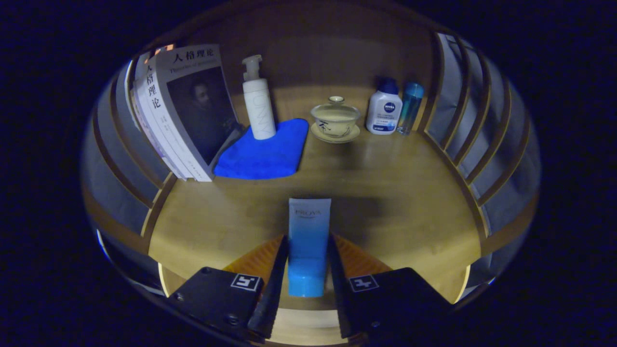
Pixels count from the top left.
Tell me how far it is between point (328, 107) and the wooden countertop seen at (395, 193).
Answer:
6.9 inches
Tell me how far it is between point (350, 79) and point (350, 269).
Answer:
11.7 inches
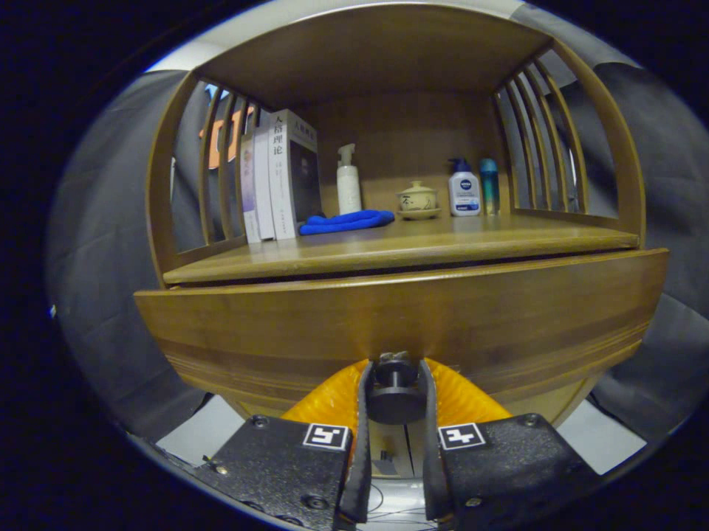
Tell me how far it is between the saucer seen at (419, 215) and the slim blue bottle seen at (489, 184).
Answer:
7.1 inches
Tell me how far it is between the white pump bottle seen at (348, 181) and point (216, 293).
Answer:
14.6 inches
